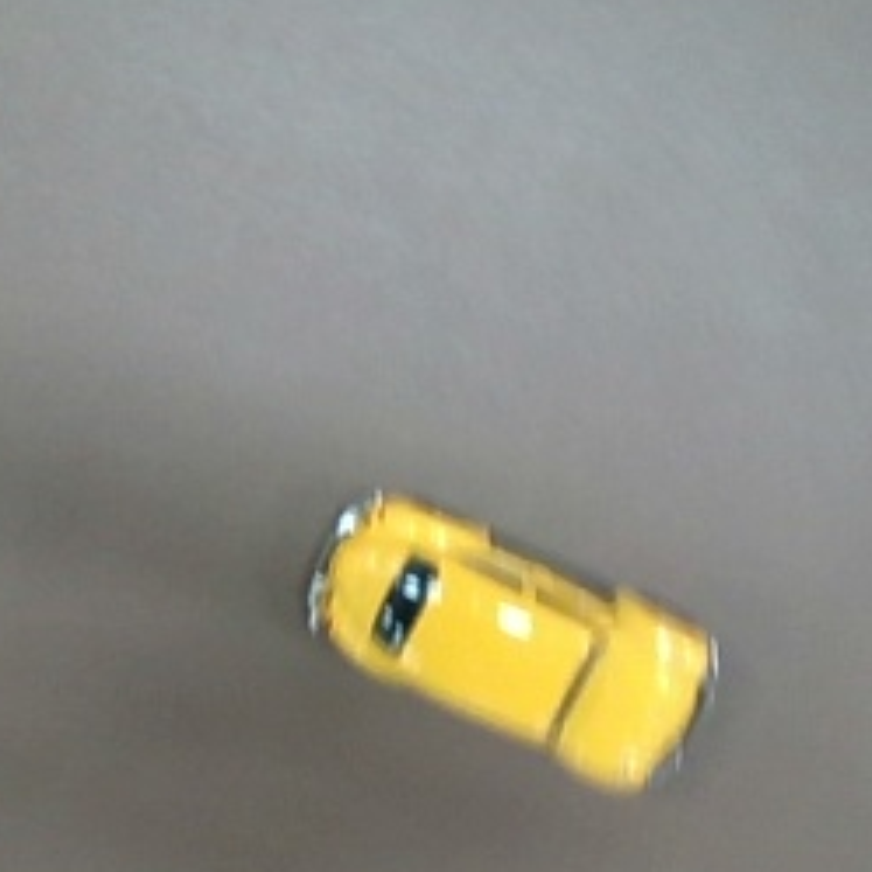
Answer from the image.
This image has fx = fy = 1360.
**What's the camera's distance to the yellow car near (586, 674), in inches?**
From the viewpoint of this photo, the yellow car near (586, 674) is 13.9 in away.

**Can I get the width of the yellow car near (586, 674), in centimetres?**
The breadth of the yellow car near (586, 674) is about 4.4 cm.

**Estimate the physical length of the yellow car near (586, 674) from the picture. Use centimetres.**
End to end, the yellow car near (586, 674) spans about 10.8 cm.

